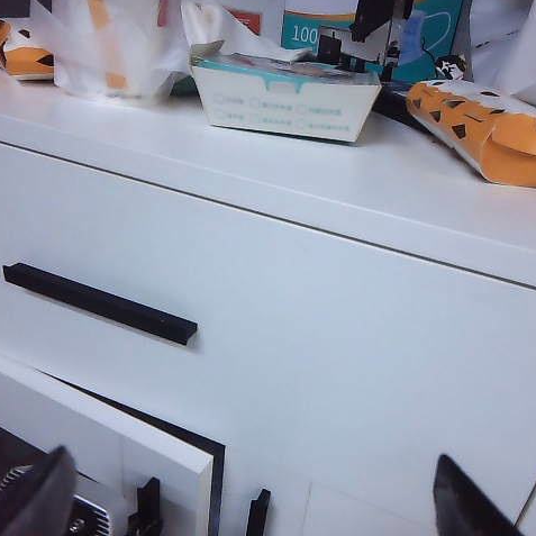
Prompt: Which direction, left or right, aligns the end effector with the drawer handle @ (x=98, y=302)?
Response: Left, as far as I can tell.

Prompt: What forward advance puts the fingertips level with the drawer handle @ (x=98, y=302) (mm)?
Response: 215 mm or so.

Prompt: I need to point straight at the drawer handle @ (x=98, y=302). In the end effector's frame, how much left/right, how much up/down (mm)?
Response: Shift 132 mm left and 120 mm down.

